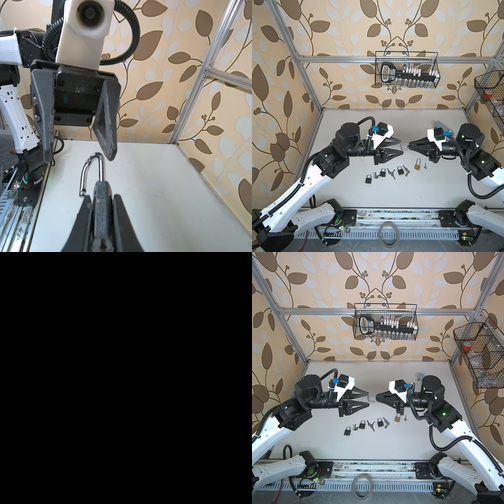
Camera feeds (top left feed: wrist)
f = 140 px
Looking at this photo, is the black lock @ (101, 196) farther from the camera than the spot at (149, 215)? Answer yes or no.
No.
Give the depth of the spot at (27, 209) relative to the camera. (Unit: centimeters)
Roughly 40.8cm.
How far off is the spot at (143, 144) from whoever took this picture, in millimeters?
Roughly 858mm from the viewpoint.
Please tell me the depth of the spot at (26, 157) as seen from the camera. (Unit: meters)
Roughly 0.397m from the viewpoint.
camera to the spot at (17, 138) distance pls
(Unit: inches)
Looks like 15.2in.
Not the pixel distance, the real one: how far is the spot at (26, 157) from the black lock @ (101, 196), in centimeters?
Just about 43.3cm.
